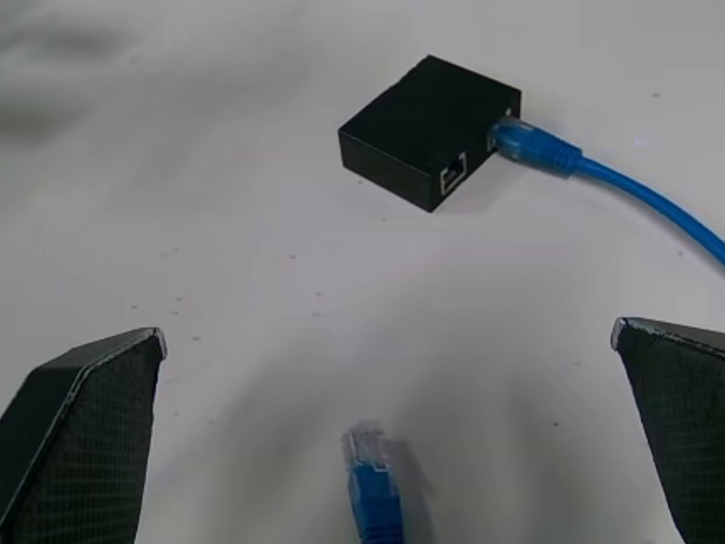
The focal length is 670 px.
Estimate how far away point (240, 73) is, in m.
0.300
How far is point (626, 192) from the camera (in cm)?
21.7
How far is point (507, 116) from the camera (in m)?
0.231
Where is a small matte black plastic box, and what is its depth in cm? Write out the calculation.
Location: (418, 140)
Edges: (375, 182), (484, 77)
Size in the image = √((484 - 375)² + (182 - 77)²) = 151 px
Actual size ≈ 5.5 cm
Distance = focal length · actual size / size in the image = 670 · 5.5 / 151 = 24.4 cm
